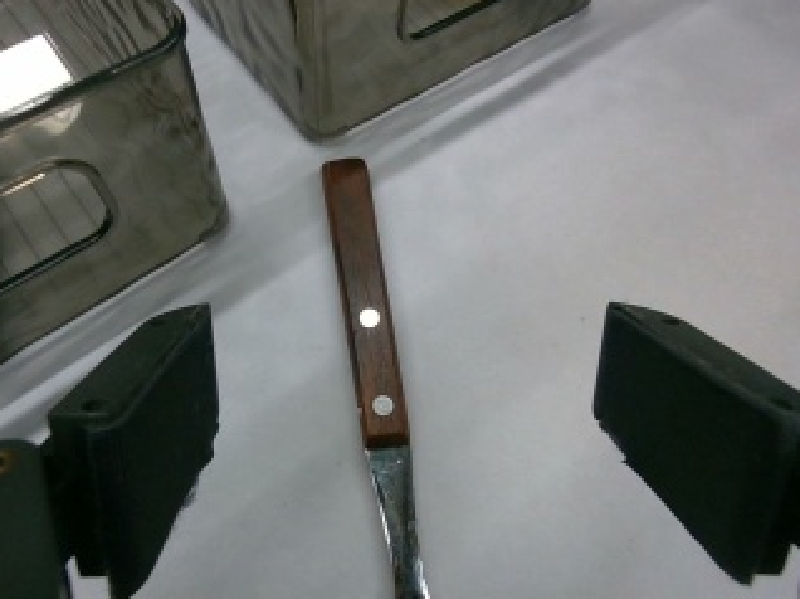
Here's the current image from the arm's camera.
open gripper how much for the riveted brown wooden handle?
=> Around 0.5in across.
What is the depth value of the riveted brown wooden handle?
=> 7.3in from the camera.
